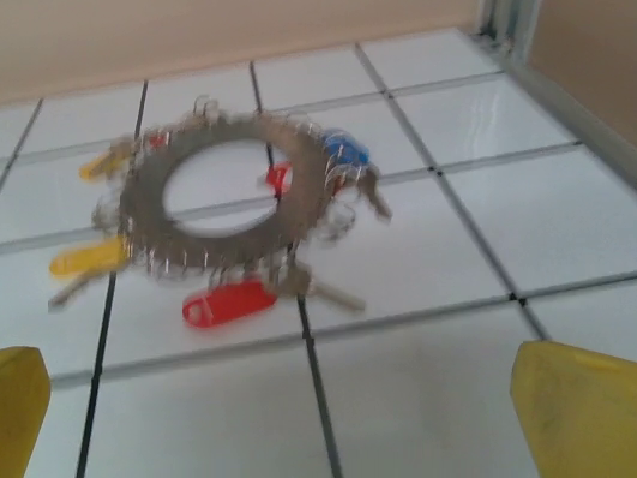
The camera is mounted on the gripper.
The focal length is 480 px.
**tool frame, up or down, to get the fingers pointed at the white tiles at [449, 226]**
Down

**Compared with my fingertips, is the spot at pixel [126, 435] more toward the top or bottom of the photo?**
Bottom

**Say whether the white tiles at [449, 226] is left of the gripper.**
No

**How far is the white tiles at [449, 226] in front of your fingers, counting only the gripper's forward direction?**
Approx. 16 centimetres

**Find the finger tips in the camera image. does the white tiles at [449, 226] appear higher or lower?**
Higher

